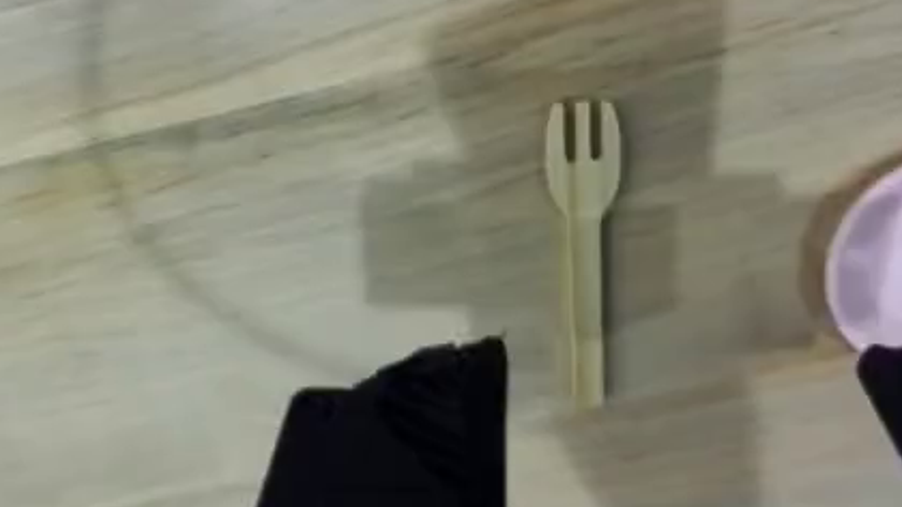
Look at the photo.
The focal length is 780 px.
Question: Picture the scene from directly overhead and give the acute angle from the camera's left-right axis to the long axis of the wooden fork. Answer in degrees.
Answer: 88°

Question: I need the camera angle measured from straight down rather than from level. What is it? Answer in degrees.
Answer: 18°

